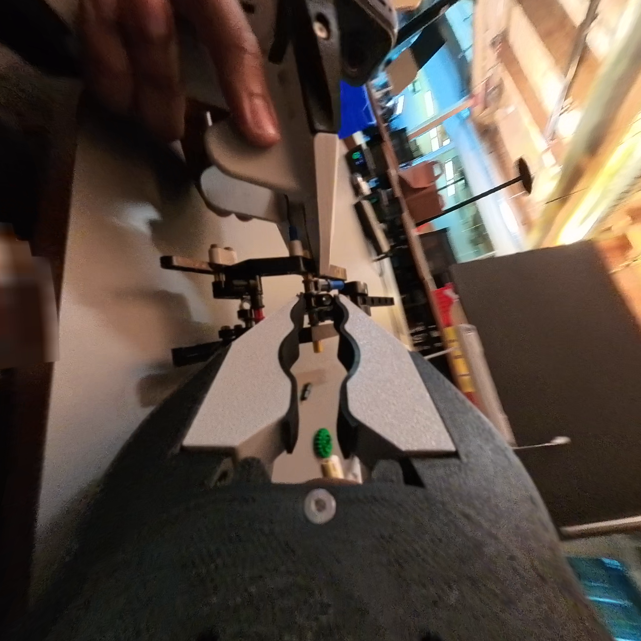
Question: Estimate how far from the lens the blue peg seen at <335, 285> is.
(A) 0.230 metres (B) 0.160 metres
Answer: B

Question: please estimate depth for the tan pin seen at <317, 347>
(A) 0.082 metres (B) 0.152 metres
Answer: B

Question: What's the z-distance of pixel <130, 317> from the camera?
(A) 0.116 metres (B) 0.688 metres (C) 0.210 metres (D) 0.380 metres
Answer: A

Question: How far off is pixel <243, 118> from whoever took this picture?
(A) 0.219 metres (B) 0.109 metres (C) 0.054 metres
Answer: B

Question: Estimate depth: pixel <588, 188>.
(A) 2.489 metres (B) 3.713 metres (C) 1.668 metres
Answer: B

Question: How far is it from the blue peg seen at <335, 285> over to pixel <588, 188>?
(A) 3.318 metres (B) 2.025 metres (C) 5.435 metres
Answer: C

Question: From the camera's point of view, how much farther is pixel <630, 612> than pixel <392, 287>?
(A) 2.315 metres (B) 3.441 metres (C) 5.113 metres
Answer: B

